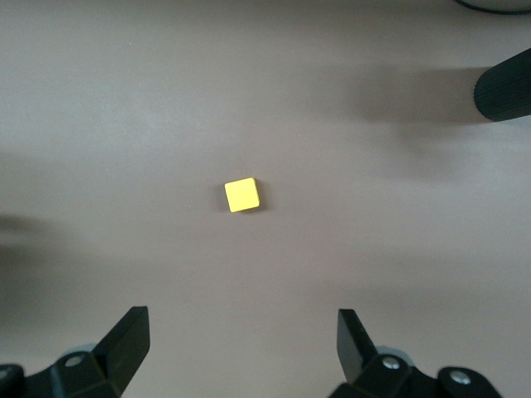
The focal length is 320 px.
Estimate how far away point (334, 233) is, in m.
0.59
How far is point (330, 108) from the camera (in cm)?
57.1
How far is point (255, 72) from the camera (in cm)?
57.0
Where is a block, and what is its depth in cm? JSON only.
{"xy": [241, 195], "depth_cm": 53.9}
